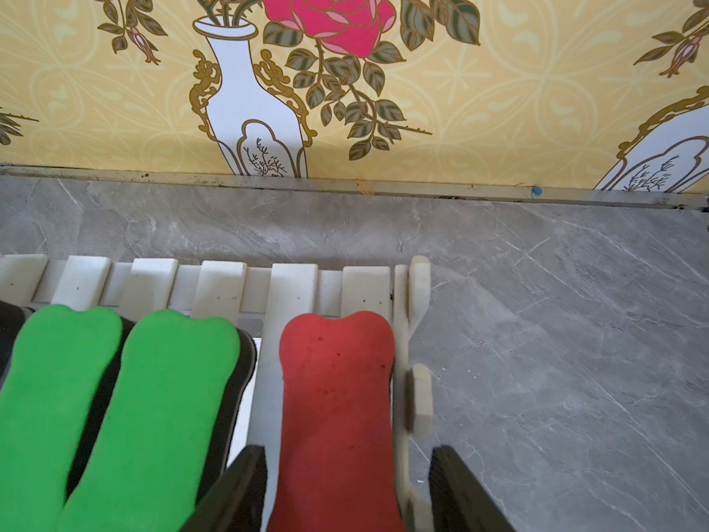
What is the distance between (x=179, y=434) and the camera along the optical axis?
0.100 metres

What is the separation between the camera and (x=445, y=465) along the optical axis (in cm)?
8.5

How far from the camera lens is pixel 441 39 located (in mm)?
346

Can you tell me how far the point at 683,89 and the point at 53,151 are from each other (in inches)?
33.40

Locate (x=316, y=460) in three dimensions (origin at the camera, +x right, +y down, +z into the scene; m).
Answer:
(-0.010, 0.049, 0.088)

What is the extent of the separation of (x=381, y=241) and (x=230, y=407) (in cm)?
37.6

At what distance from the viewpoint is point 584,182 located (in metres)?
0.509

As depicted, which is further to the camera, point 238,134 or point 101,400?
point 238,134

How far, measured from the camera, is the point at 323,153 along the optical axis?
1.604ft

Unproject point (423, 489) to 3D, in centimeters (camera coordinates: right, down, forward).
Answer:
(7.2, 21.9, 34.7)

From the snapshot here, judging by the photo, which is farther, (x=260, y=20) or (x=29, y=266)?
(x=260, y=20)

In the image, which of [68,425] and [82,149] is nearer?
[68,425]

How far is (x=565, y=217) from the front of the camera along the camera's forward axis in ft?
1.573

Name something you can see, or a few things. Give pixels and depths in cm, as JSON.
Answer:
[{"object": "red eraser", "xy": [336, 412], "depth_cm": 9.4}]

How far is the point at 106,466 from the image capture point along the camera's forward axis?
95 mm

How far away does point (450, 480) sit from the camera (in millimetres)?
80

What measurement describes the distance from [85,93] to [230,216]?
0.747 ft

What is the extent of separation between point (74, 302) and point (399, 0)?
344 millimetres
